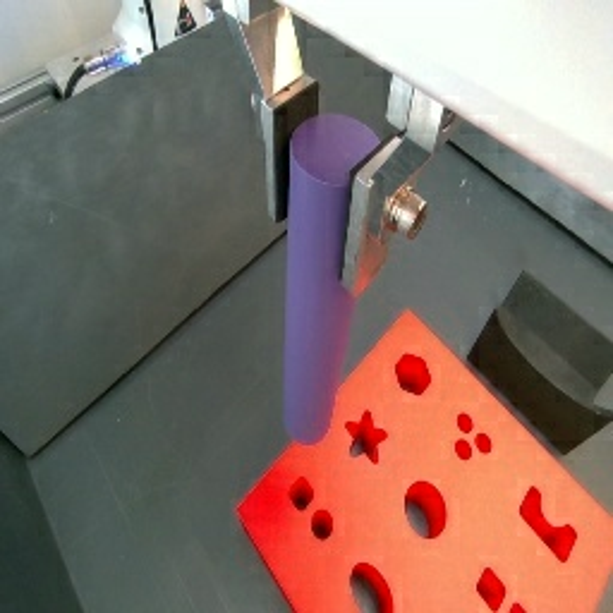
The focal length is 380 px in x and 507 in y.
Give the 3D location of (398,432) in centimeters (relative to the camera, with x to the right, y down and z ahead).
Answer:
(9.0, 8.4, 34.1)

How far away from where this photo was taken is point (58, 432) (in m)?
0.379

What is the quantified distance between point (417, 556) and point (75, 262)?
379mm

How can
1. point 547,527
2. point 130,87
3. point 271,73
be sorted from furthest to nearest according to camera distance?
point 130,87, point 547,527, point 271,73

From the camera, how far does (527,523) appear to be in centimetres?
33.2

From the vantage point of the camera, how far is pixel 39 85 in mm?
646

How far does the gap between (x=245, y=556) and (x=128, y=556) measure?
0.106 meters

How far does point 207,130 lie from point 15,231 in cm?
20.8

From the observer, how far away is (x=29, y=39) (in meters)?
0.639

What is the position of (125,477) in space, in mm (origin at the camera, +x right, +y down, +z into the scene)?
(-171, 125, 367)

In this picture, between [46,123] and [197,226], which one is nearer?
[46,123]

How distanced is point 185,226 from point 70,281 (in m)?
0.125

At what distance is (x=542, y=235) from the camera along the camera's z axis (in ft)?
1.695

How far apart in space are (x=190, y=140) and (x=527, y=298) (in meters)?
0.418

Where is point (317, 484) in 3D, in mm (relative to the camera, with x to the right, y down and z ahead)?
(15, 113, 320)

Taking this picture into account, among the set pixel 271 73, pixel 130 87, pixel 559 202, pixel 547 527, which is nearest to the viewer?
pixel 271 73

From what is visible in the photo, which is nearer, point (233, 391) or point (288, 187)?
point (288, 187)

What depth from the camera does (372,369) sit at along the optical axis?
1.206 feet

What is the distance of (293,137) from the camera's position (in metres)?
0.132

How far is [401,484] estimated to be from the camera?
32.1 cm

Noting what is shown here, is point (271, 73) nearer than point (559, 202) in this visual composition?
Yes

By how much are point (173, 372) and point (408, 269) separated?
0.302 meters

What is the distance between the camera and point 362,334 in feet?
1.450
